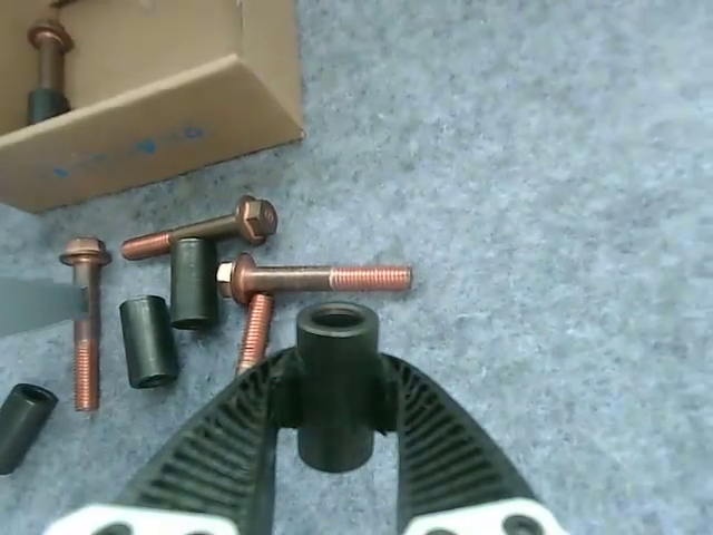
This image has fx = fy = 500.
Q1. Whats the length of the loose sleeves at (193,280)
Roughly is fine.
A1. Approx. 0.04 m.

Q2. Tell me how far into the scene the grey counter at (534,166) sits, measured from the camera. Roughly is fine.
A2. Approx. 0.19 m.

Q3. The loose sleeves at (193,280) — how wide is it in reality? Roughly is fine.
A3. Approx. 0.02 m.

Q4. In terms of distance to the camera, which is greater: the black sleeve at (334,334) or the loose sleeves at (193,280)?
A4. The loose sleeves.

